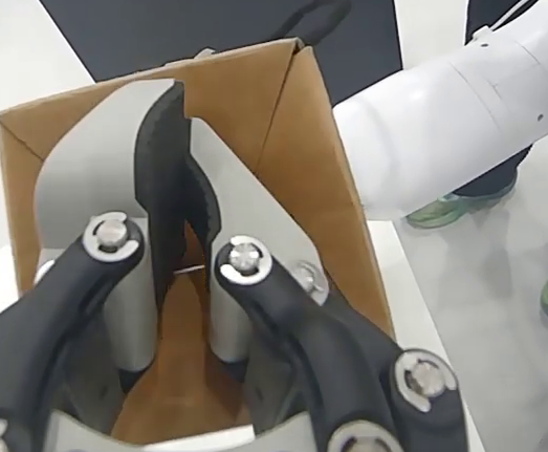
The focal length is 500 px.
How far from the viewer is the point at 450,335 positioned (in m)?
1.245

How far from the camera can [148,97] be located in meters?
0.103

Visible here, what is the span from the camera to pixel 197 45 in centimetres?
109.0

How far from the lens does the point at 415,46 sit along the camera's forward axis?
1.700 m

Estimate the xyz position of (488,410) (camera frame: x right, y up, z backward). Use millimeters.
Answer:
(423, -362, -1150)

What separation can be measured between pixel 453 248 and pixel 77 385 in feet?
4.397

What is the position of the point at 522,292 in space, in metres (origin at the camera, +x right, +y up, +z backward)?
(0.545, -0.140, -1.245)

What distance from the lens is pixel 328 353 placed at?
0.077 m

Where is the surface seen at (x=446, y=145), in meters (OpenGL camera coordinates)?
(0.109, 0.052, -0.334)

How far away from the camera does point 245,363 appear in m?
0.093

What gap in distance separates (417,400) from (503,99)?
11.98 inches

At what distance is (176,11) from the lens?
3.305 feet

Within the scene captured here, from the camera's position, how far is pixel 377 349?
0.276 feet

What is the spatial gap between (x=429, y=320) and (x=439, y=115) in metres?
0.284

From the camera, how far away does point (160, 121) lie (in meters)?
0.103
